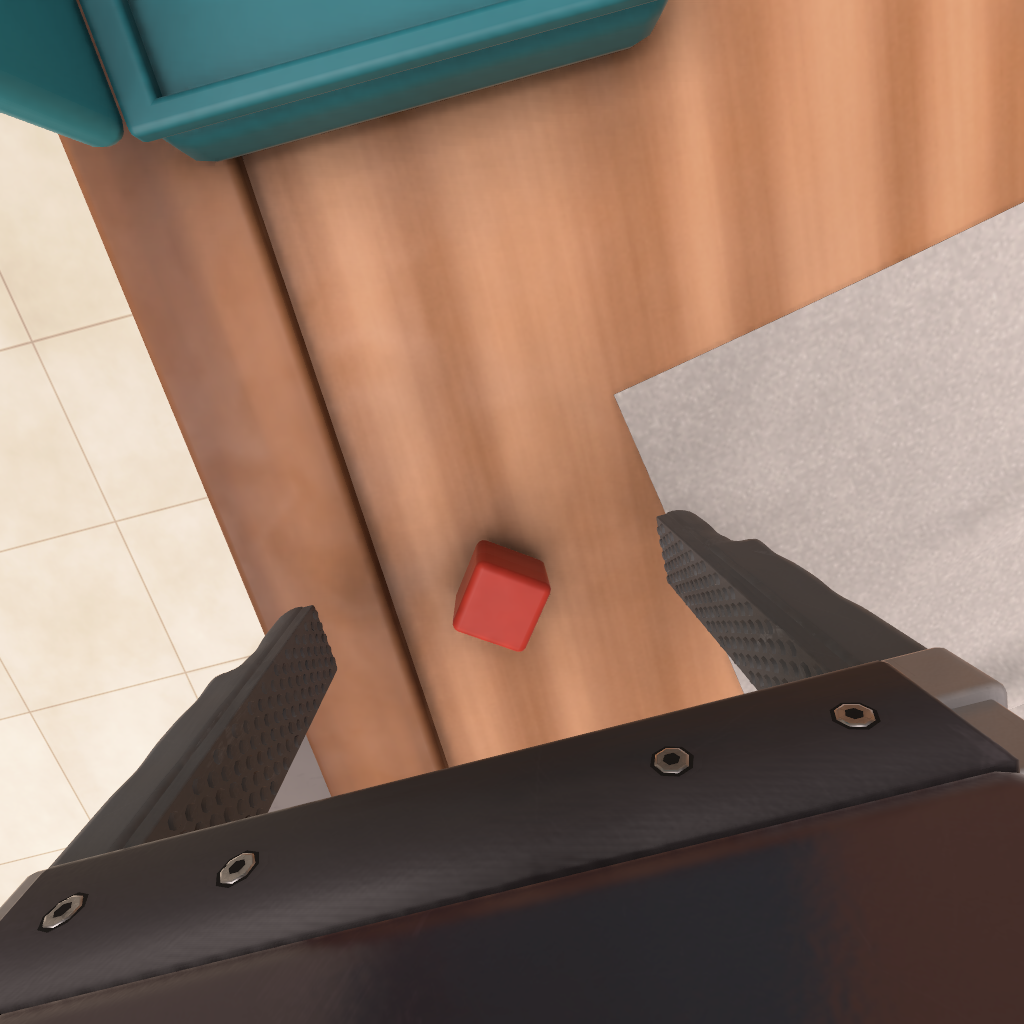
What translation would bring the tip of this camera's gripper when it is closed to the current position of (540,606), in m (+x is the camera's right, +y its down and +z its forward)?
(0.016, 0.006, 0.014)

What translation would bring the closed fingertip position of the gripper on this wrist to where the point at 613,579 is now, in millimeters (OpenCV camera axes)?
(46, 0, 43)

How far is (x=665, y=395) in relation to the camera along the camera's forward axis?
0.680ft

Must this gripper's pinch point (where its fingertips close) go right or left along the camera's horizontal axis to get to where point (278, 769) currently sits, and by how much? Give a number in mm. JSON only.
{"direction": "left", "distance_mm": 49}

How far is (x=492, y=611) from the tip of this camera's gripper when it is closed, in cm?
1.6

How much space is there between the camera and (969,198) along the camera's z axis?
7.69 inches

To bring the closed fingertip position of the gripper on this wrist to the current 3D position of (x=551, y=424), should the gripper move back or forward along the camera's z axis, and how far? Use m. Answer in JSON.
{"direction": "forward", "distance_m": 0.026}

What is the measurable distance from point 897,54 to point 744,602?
0.631ft

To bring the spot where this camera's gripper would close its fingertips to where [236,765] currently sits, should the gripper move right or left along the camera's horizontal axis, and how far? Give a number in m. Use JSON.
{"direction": "left", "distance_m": 0.052}

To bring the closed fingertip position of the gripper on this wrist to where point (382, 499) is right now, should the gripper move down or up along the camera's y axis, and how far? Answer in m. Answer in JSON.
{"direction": "up", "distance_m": 0.031}

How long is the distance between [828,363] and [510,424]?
4.61 inches

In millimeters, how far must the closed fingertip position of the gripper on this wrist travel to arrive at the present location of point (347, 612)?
66

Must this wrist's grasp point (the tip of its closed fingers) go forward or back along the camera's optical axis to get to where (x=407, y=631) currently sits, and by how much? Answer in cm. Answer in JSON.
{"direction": "forward", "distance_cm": 4.5}

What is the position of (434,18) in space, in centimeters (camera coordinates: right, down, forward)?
(-2.0, -12.8, 14.9)

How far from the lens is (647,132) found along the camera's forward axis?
186 millimetres

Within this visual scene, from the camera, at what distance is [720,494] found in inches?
8.60

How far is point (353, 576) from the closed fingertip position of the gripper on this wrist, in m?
0.06

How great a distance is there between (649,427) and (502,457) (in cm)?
5.5

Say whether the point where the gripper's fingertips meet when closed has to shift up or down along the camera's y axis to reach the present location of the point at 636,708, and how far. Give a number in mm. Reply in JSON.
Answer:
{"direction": "down", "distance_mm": 57}

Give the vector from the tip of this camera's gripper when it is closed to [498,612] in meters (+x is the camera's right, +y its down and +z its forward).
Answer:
(0.001, 0.008, 0.014)
